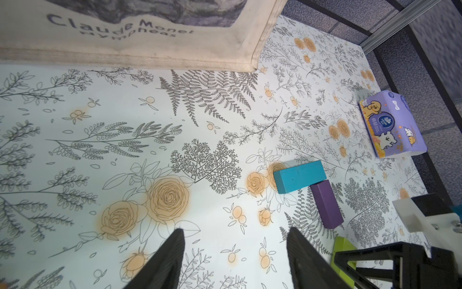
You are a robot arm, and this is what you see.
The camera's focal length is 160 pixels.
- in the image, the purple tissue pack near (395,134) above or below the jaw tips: above
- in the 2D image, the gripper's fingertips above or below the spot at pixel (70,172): below
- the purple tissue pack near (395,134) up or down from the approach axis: down
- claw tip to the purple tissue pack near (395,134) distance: 422 mm
